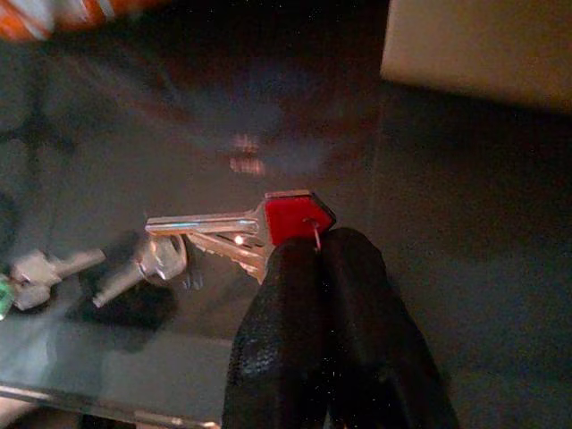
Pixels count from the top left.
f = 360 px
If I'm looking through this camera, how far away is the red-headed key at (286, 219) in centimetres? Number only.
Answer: 9.6
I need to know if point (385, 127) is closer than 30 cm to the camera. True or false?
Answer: true
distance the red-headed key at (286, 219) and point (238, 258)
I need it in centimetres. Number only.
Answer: 3.1
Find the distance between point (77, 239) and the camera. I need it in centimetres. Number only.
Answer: 17.2
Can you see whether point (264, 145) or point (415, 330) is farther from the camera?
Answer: point (264, 145)
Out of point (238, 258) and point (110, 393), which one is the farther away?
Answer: point (110, 393)
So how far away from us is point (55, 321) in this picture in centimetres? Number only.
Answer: 16.8
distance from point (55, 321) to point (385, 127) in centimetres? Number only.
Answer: 17.4
